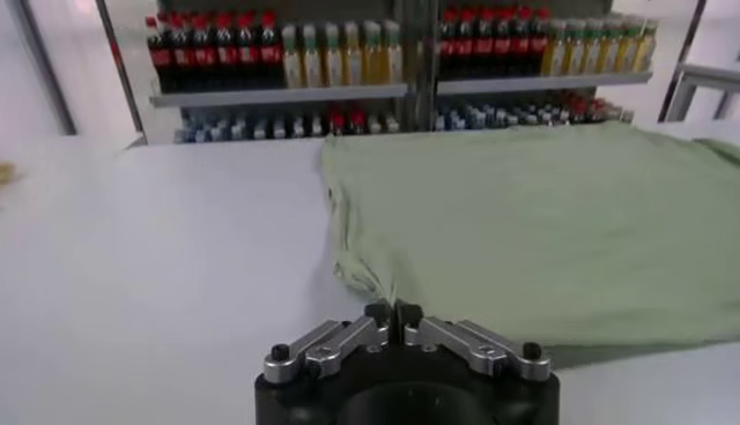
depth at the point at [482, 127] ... 1512 millimeters
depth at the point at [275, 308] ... 293 millimeters
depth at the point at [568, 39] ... 1424 millimeters
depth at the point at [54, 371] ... 244 millimeters
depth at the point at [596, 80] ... 1471 millimeters
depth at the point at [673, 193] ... 446 millimeters
